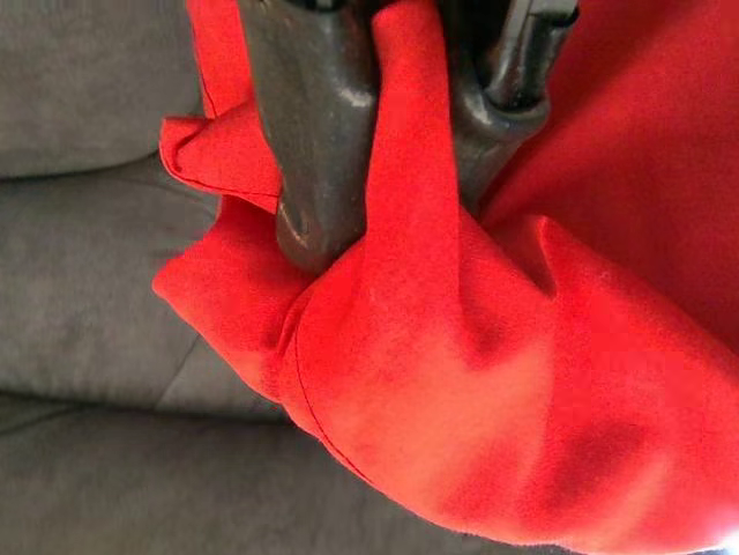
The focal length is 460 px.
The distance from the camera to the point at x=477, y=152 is 6.1 cm.
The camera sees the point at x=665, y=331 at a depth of 7.7 cm.
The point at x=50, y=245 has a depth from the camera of 42.3 cm.
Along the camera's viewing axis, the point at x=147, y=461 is 43.1 cm out.
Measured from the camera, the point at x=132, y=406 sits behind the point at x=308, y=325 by 38.9 cm.
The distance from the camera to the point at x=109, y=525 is 40.2 cm.
